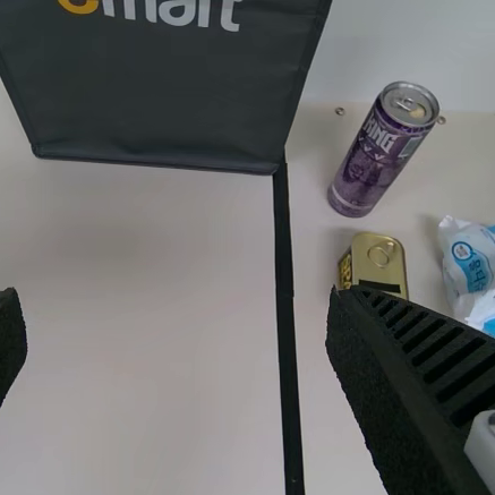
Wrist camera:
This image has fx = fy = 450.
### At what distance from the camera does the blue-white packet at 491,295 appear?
It's roughly 16.5 inches from the lens.

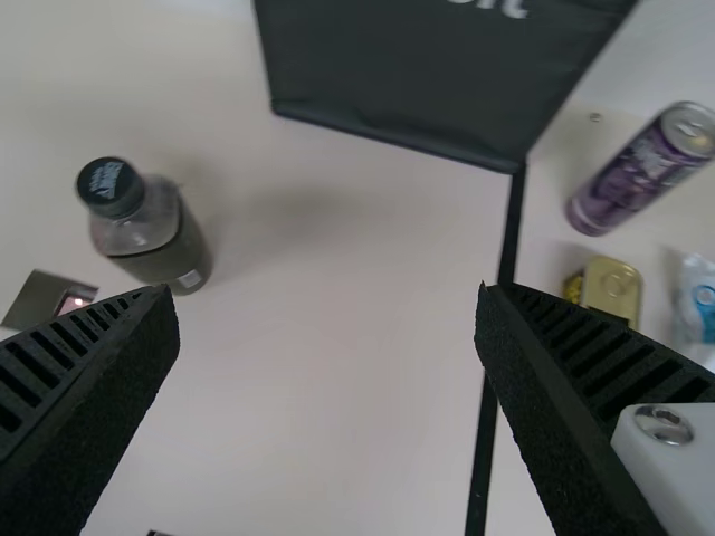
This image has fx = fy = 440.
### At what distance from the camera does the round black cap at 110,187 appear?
It's roughly 11.0 inches from the lens.

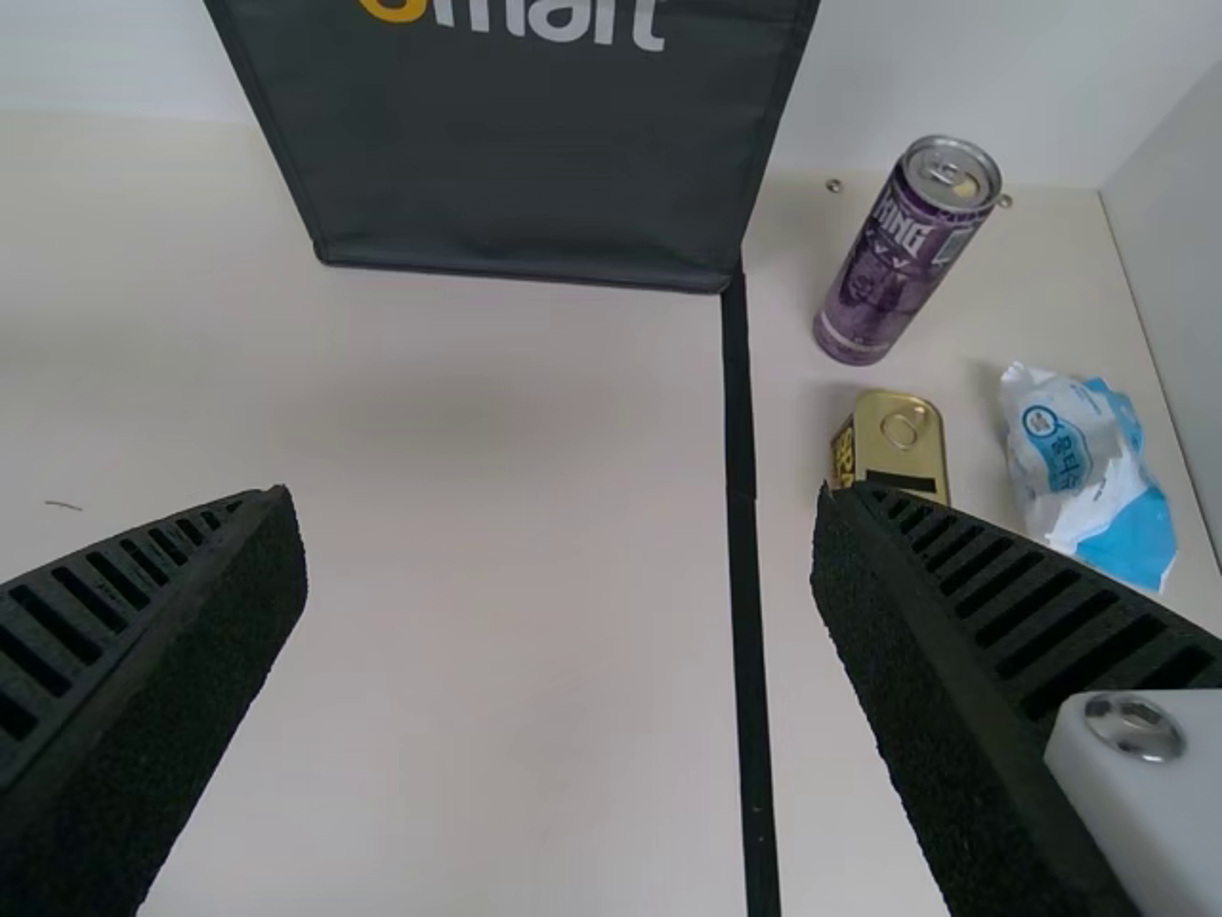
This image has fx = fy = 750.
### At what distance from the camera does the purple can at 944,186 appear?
It's roughly 15.5 inches from the lens.

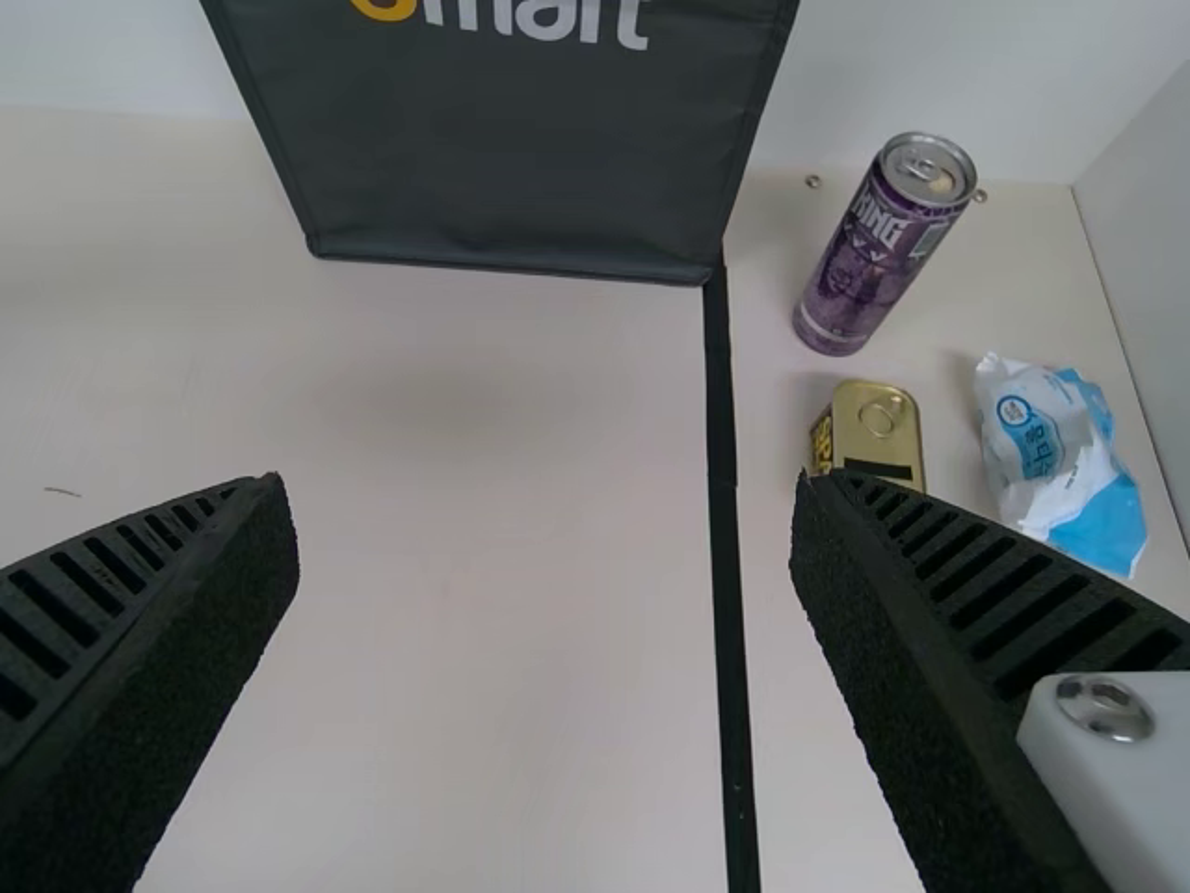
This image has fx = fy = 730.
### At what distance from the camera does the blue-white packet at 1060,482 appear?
It's roughly 16.5 inches from the lens.

